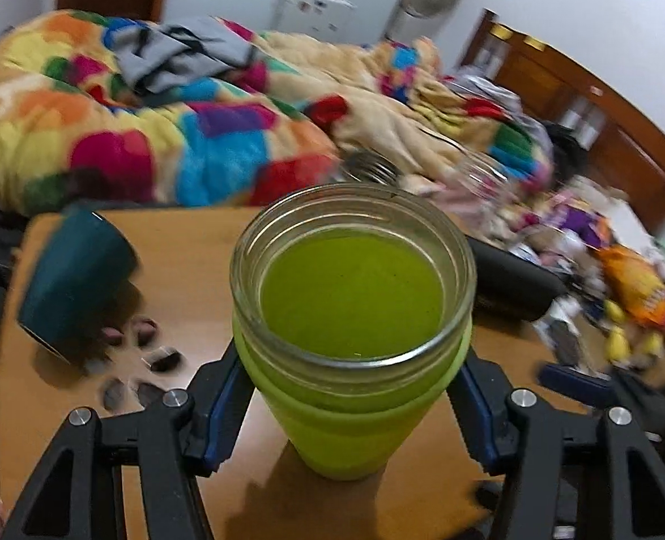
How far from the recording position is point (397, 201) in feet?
0.298

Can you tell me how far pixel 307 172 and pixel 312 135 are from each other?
0.079 meters

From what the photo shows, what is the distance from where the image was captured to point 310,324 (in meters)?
0.119

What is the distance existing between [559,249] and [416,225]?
81.1cm

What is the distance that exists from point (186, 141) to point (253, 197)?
0.134m

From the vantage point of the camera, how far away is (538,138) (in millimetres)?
764

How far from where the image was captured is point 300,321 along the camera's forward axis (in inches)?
4.54

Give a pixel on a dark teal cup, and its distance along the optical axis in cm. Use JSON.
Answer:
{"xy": [73, 272], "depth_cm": 17.0}

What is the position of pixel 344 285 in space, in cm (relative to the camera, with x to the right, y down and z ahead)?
(0.4, 0.5, 11.0)

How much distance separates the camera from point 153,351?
0.218m

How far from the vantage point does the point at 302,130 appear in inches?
21.77

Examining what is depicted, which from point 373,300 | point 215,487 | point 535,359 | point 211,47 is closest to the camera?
point 373,300

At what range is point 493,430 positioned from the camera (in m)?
0.069

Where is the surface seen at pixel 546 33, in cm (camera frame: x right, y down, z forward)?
(90.8, -99.4, 101.1)

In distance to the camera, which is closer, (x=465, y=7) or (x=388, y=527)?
(x=388, y=527)

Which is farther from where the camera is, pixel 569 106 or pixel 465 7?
pixel 465 7

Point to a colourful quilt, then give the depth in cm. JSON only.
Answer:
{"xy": [153, 119], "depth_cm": 43.2}

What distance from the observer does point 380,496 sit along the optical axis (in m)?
0.196

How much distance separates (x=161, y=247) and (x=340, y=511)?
249 millimetres
